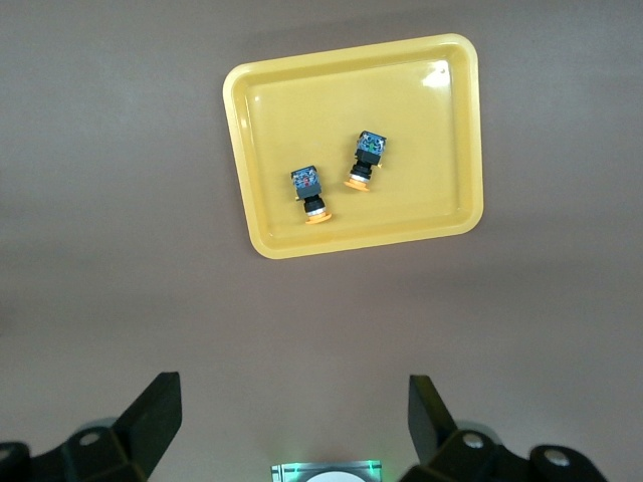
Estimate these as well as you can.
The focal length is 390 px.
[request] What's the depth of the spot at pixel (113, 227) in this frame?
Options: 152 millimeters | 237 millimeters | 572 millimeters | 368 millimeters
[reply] 572 millimeters
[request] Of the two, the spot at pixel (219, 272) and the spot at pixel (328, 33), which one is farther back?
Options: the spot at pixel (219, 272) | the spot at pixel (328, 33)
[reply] the spot at pixel (219, 272)
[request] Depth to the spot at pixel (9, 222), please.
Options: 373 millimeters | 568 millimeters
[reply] 568 millimeters
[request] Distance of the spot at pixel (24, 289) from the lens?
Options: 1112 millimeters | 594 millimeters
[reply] 594 millimeters
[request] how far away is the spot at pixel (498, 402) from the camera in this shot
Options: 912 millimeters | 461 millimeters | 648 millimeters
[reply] 648 millimeters
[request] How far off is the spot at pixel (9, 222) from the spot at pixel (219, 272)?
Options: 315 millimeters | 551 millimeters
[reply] 315 millimeters
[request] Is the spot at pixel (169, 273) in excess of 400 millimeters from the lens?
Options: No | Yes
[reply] Yes
